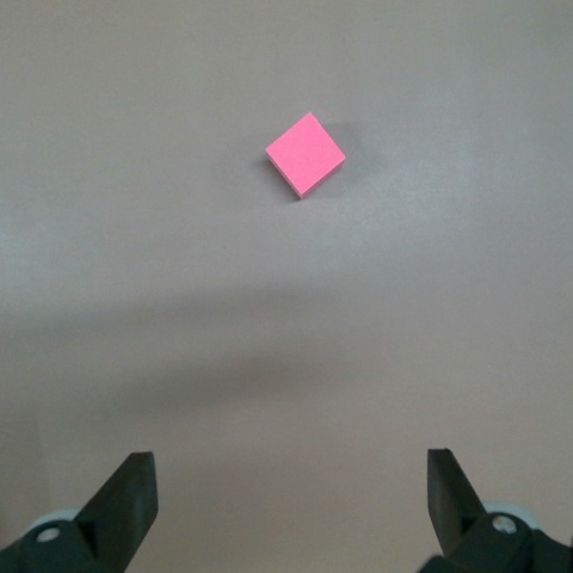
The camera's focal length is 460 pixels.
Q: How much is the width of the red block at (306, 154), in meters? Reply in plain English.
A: To grasp the red block at (306, 154), the gripper must open about 0.06 m.
